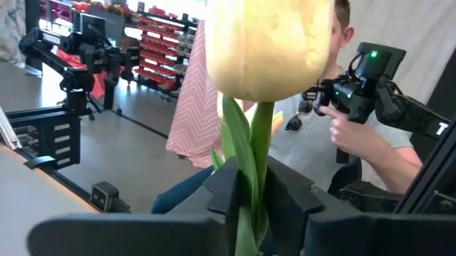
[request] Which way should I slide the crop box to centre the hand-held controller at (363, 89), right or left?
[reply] right
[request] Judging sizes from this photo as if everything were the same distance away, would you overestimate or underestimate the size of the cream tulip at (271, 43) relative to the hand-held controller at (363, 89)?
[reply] overestimate
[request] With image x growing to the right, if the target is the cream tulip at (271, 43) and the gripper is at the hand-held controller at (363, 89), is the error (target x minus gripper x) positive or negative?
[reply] negative
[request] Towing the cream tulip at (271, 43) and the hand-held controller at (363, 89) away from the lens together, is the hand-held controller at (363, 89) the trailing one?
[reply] no
